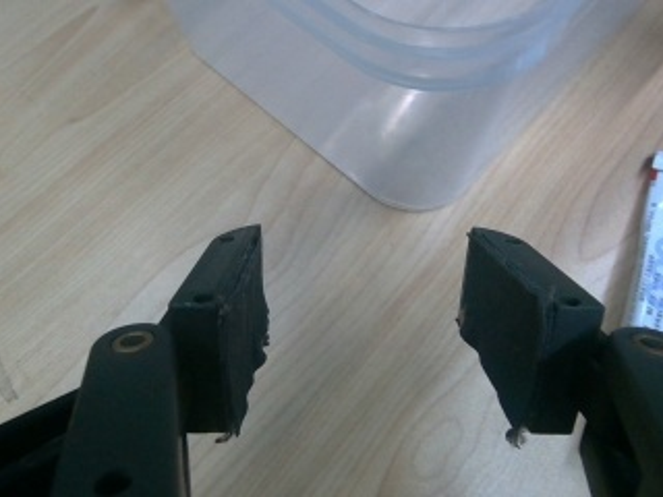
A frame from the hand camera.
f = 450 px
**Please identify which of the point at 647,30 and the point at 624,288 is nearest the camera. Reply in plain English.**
Of the two, the point at 647,30 and the point at 624,288, the one nearest the camera is the point at 624,288.

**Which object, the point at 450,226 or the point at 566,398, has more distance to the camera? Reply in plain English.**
As for the point at 450,226 and the point at 566,398, the farther away is the point at 450,226.

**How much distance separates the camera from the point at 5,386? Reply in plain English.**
From the viewpoint of this photo, the point at 5,386 is 191 mm away.

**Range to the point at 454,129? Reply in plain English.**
Measured from the camera, the point at 454,129 is 207 mm away.

